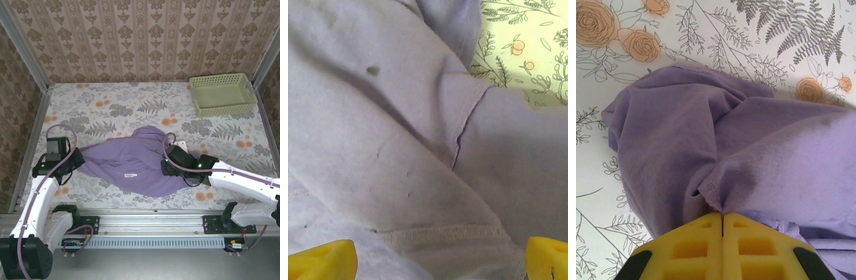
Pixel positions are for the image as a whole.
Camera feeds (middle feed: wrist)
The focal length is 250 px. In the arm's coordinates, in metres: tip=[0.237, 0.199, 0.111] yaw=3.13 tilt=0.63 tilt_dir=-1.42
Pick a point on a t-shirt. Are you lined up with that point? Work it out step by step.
T-shirt: at (391, 129)
Spot straight below the gripper: (450, 234)
Gap right in the picture ≈ -0.033 m
Gap up in the picture ≈ 0.061 m
Picture right, in the arm's axes = (cos(yaw), sin(yaw)) = (cos(3.13), sin(3.13)) = (-1.000, 0.012)
Picture up, in the arm's axes = (-sin(yaw), cos(yaw)) = (-0.012, -1.000)
Move = gap right · picture right + gap up · picture up = -0.033 · (-1.000, 0.012) + 0.061 · (-0.012, -1.000) = (0.032, -0.061) m
New position = tip + move = (0.237, 0.199) + (0.032, -0.061) = (0.269, 0.138) m
Length of the move = √(0.032² + (-0.061)²) = 0.069 m
Lined up (within 0.02 m)? 0.069 ≥ 0.02, so no
